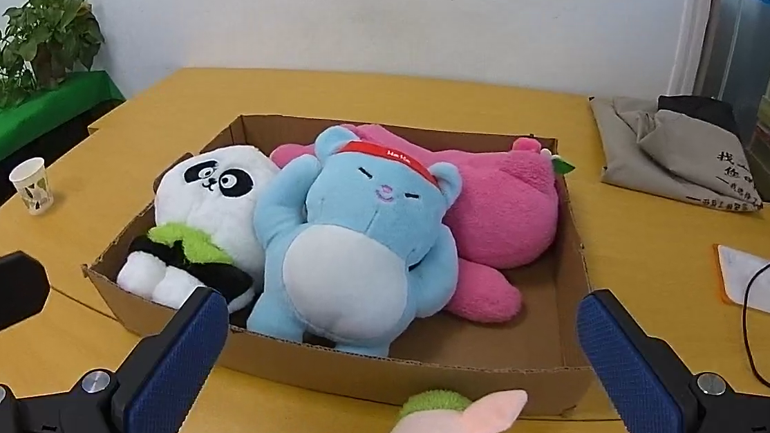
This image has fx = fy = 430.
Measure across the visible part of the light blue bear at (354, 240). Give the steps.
Actual size ≈ 17.3 cm
Edge pixels: (254, 221), (456, 261)
Size in the image = √((456 - 254)² + (261 - 221)²) = 206 px
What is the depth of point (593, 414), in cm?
29.1
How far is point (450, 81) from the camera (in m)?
0.95
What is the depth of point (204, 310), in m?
0.10
